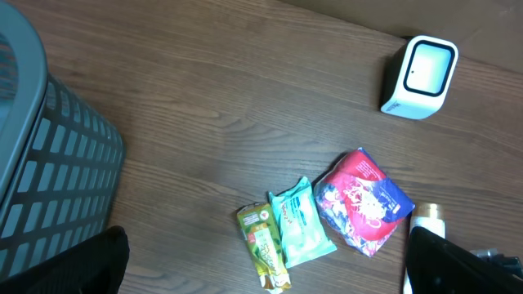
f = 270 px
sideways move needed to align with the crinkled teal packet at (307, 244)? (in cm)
Right 7.3 centimetres
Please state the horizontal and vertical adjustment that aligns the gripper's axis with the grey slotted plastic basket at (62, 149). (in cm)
Left 19.2 centimetres, down 4.0 centimetres
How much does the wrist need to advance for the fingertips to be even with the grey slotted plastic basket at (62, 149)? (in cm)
About 15.4 centimetres
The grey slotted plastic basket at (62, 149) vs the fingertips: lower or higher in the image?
Higher
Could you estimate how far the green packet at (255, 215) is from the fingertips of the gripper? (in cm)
About 32.9 centimetres
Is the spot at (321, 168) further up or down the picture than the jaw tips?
Up
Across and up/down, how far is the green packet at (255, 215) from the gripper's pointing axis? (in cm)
Left 1.2 centimetres, down 20.5 centimetres
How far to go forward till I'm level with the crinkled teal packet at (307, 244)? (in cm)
About 24.8 centimetres
